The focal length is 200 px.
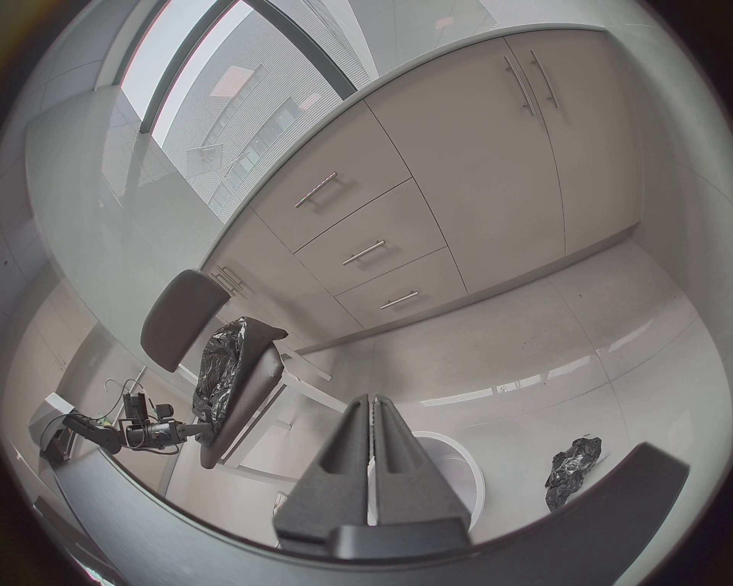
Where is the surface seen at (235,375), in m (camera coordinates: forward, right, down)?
(0.406, -0.321, 0.199)

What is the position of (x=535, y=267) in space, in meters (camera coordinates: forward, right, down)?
(0.533, 0.566, -0.089)

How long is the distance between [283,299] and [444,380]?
0.70 metres

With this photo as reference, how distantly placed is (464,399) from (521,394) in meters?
0.17

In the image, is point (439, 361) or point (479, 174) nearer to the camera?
point (479, 174)

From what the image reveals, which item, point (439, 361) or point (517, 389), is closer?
point (517, 389)

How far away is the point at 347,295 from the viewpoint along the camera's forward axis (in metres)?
0.74

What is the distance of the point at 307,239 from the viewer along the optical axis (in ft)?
1.96

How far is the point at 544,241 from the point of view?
470 millimetres

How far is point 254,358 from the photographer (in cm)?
46.3

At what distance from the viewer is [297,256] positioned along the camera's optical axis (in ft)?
2.14

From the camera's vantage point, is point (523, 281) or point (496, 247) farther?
point (523, 281)

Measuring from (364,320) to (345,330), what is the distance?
4.89 inches

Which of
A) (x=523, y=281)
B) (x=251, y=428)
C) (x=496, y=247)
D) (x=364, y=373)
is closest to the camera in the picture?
(x=251, y=428)

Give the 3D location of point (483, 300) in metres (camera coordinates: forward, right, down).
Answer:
(0.731, 0.475, 0.026)

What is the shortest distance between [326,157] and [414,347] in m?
0.73

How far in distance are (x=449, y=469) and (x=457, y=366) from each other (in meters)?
0.33

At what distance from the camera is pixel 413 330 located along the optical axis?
0.85 m

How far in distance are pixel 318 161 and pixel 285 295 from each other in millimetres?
536

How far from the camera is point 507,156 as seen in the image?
1.161ft

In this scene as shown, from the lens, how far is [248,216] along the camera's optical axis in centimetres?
56.3

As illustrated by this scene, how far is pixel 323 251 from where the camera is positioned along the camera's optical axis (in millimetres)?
622

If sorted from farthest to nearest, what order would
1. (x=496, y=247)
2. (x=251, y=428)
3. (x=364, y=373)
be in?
(x=364, y=373) → (x=496, y=247) → (x=251, y=428)
